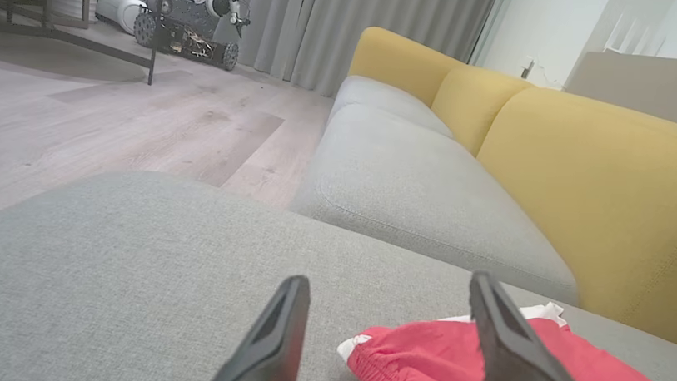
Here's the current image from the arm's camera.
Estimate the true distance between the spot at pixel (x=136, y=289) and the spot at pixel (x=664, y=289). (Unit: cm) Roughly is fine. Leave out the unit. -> 78
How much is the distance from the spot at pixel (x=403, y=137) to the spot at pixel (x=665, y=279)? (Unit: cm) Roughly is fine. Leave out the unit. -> 76
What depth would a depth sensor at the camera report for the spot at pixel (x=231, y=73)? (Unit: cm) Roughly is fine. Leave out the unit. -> 325
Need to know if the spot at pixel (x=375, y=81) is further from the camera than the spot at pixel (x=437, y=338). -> yes
